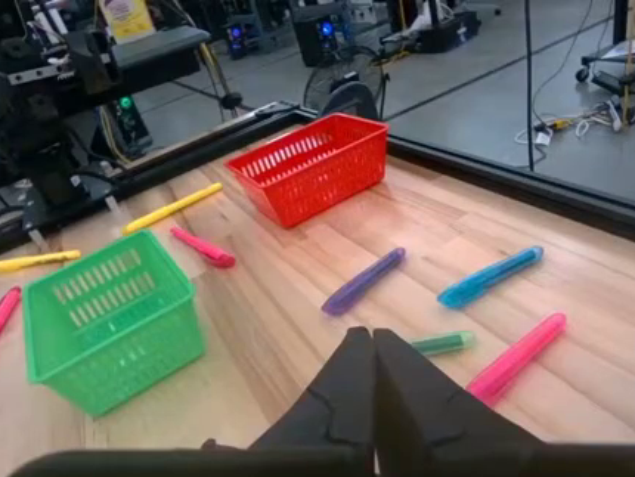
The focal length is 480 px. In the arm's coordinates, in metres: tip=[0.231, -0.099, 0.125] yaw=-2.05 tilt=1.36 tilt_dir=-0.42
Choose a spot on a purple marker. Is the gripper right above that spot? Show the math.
Purple marker: pixel (362, 278)
Spot straight below the gripper: below the image
Gap right in the image ≈ -0.016 m
Gap up in the image ≈ 0.225 m
Image right, in the arm's axes = (cos(yaw), sin(yaw)) = (cos(-2.05), sin(-2.05)) = (-0.461, -0.887)
Image up, in the arm's axes = (-sin(yaw), cos(yaw)) = (0.887, -0.461)
Move = gap right × image right + gap up × image up = -0.016 × (-0.461, -0.887) + 0.225 × (0.887, -0.461) = (0.207, -0.090) m
Goal = tip + move = (0.231, -0.099) + (0.207, -0.090) = (0.438, -0.189) m
Distance to move = √(0.207² + (-0.090)²) = 0.226 m
Lined up (within 0.02 m)? 0.226 ≥ 0.02, so no
